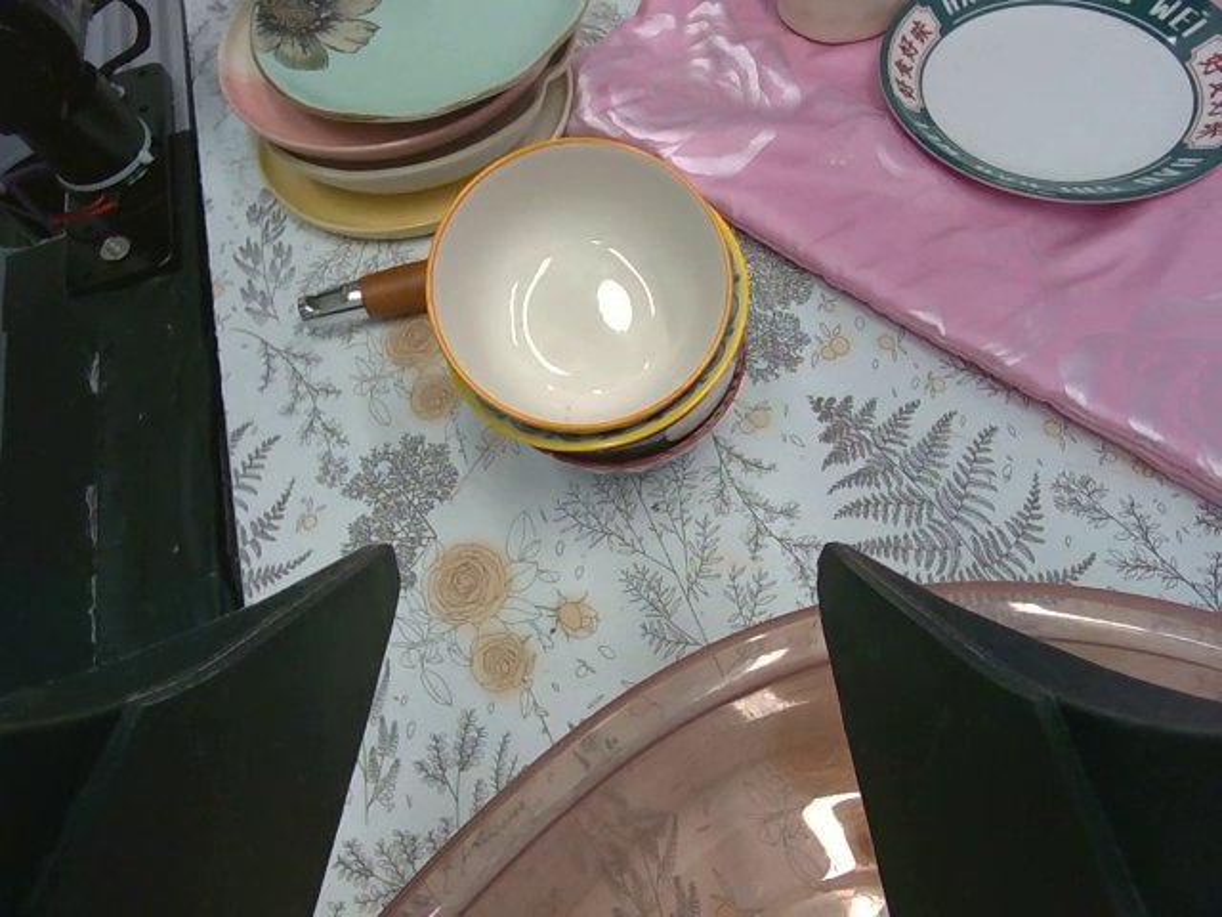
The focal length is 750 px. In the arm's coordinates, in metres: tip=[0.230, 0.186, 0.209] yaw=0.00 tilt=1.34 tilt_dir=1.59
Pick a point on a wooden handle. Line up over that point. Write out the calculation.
Wooden handle: at (392, 295)
Where the gripper would land: (648, 713)
Error right in the image: about -0.132 m
Error up in the image: about 0.215 m
Image right, in the arm's axes = (cos(yaw), sin(yaw)) = (cos(0.00), sin(0.00)) = (1.000, 0.000)
Image up, in the arm's axes = (-sin(yaw), cos(yaw)) = (0.000, 1.000)
Move = error right * image right + error up * image up = -0.132 * (1.000, 0.000) + 0.215 * (0.000, 1.000) = (-0.132, 0.215) m
New position = tip + move = (0.230, 0.186) + (-0.132, 0.215) = (0.098, 0.401) m
Distance to move = sqrt((-0.132)^2 + 0.215^2) = 0.252 m
Lined up to begin with (within 0.02 m)? 0.252 >= 0.02, so no
